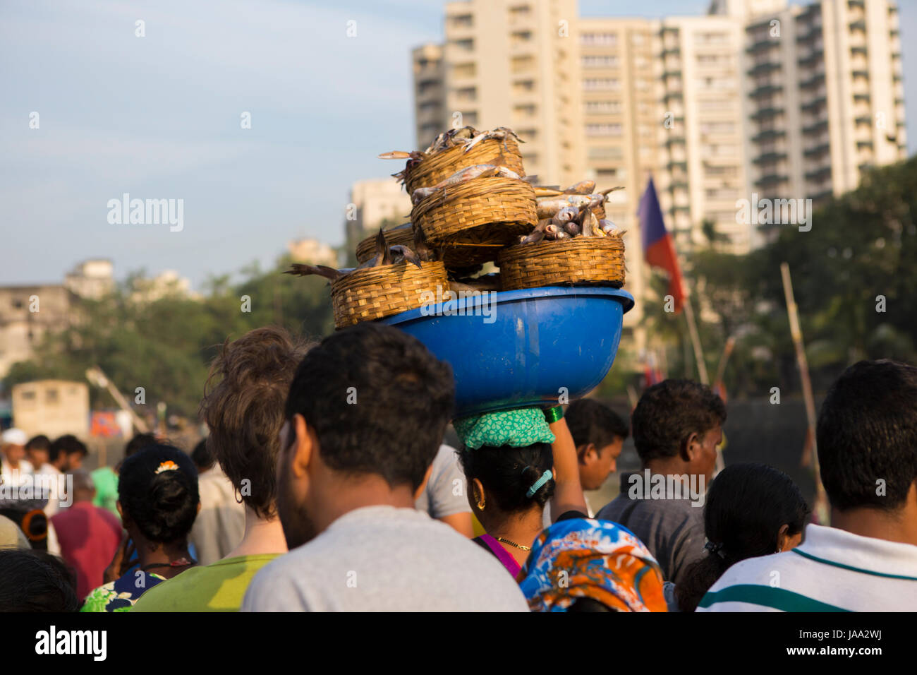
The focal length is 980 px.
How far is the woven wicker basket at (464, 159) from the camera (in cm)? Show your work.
Edges: (404, 177), (523, 158)
True size ≈ 37.1 cm
Size in pixels = √((523 − 404)² + (177 − 158)²) = 121 px
Distance = focal length × true size ÷ size in pixels = 980 × 37.1 ÷ 121 = 300.5 cm
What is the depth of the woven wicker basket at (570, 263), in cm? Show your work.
Edges: (499, 264), (624, 261)
True size ≈ 36.4 cm
Size in pixels = √((624 − 499)² + (264 − 261)²) = 125 px
Distance = focal length × true size ÷ size in pixels = 980 × 36.4 ÷ 125 = 285.4 cm
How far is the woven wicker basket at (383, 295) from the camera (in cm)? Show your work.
Edges: (332, 303), (447, 275)
True size ≈ 33.8 cm
Size in pixels = √((447 − 332)² + (303 − 275)²) = 118 px
Distance = focal length × true size ÷ size in pixels = 980 × 33.8 ÷ 118 = 280.7 cm
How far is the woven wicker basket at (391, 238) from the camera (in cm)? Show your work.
Edges: (355, 252), (413, 234)
True size ≈ 19.3 cm
Size in pixels = √((413 − 355)² + (252 − 234)²) = 61 px
Distance = focal length × true size ÷ size in pixels = 980 × 19.3 ÷ 61 = 310.1 cm
